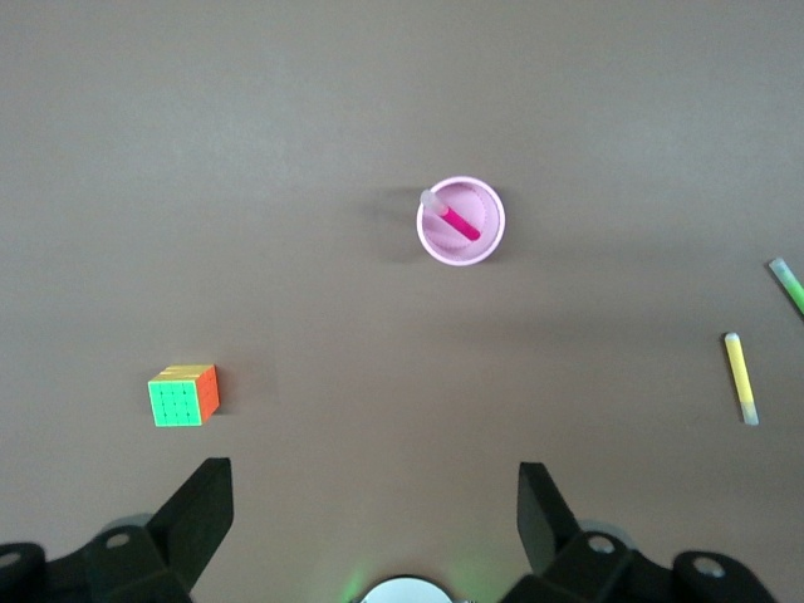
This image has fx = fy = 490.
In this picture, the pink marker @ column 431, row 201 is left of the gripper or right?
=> right
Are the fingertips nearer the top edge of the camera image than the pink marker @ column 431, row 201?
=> no
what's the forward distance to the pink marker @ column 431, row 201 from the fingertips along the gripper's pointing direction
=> approximately 0.329 m
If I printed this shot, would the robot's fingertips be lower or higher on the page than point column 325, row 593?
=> higher
